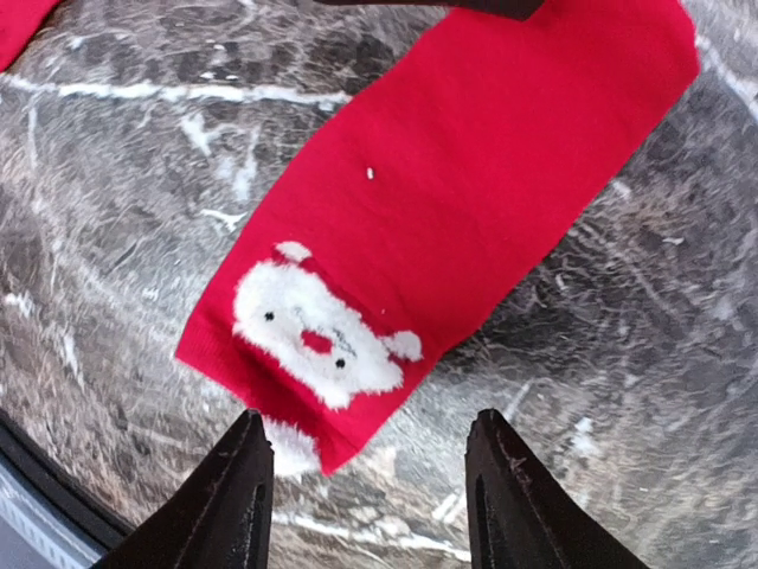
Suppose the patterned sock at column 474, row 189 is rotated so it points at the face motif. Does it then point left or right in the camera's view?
left
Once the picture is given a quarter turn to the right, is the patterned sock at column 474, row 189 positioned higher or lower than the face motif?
lower
